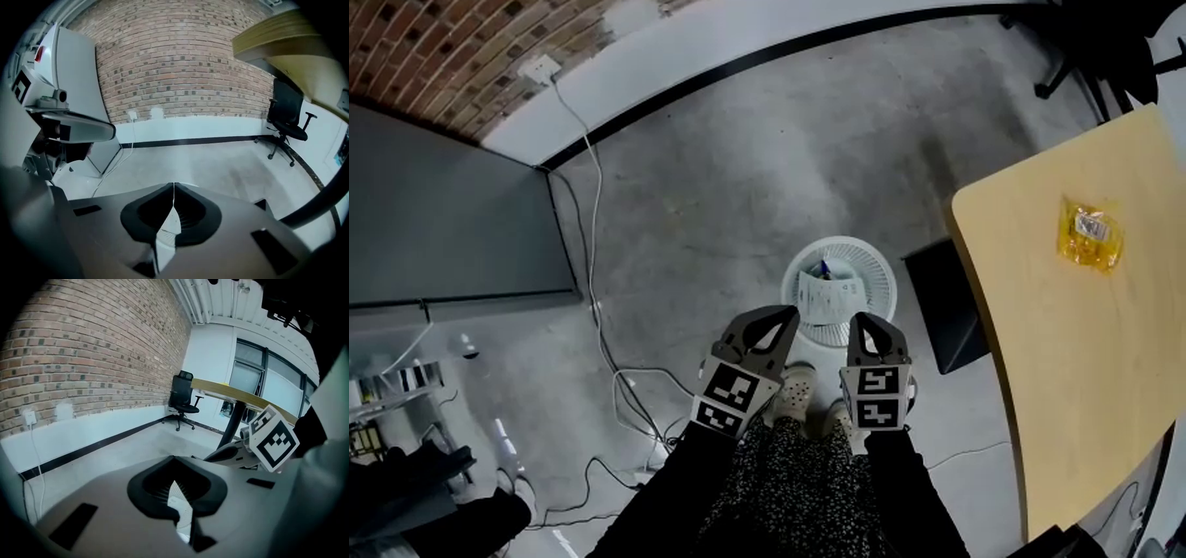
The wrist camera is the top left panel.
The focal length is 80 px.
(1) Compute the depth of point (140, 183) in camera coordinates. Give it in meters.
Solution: 0.639m.
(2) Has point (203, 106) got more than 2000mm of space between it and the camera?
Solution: No.
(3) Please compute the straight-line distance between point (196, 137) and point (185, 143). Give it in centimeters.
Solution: 16.4cm.
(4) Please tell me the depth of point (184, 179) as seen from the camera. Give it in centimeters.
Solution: 65.9cm.
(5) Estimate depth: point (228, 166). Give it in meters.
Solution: 0.715m.
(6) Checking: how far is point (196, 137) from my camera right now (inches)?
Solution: 40.3in.
